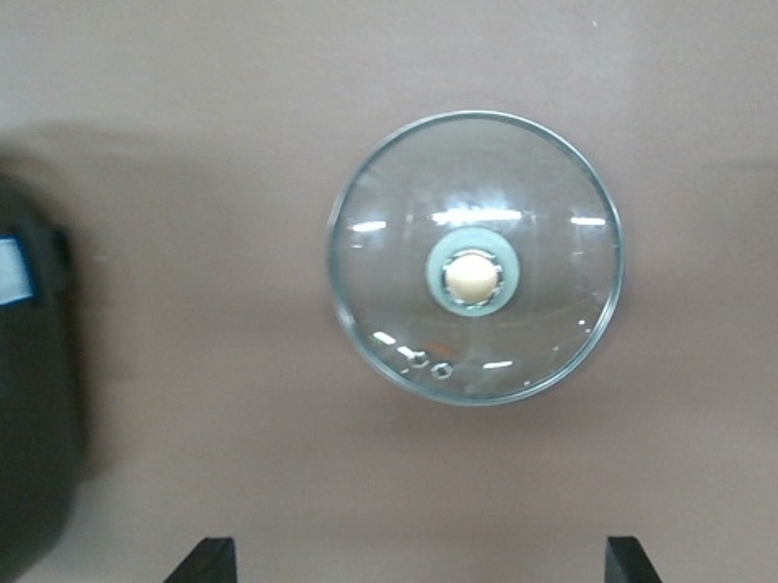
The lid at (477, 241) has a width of 9.3 in.
